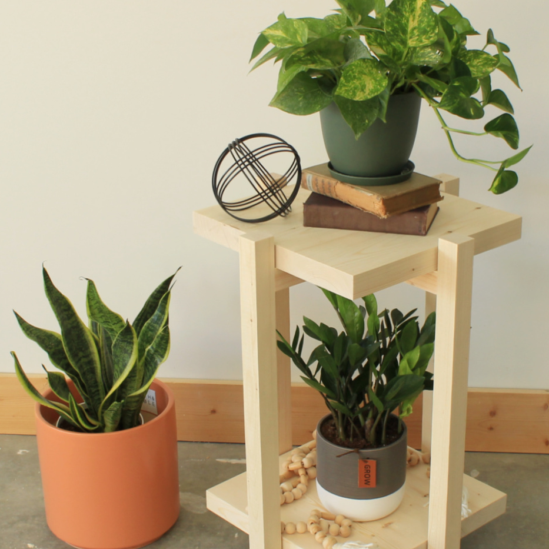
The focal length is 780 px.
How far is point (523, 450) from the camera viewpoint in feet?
5.99

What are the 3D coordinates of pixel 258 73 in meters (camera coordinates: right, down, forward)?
(-0.03, -0.42, 1.66)

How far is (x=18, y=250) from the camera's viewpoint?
1857mm

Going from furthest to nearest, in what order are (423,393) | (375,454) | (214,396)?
(214,396), (423,393), (375,454)

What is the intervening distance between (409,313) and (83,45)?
895 millimetres

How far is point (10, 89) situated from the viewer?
173cm

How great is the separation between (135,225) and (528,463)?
3.49 ft

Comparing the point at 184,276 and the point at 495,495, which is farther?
the point at 184,276

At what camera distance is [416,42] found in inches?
42.4

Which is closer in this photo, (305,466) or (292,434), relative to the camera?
(305,466)

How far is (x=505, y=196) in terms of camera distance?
1667 millimetres

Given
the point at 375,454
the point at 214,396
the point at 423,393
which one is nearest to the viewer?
the point at 375,454

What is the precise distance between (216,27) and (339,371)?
30.3 inches

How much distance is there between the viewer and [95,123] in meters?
1.73

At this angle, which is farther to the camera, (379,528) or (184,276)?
(184,276)

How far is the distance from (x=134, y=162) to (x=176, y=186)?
11 centimetres

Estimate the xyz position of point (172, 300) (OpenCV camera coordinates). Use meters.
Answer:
(-0.24, 0.06, 1.86)

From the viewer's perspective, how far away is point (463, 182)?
166cm

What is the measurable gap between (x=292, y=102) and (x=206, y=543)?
916 mm

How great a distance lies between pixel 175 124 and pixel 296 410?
72cm

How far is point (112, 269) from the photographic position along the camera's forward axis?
184cm

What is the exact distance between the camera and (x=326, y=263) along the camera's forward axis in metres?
1.11

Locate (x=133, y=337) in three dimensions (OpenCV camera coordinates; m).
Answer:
(-0.26, 0.12, 1.43)
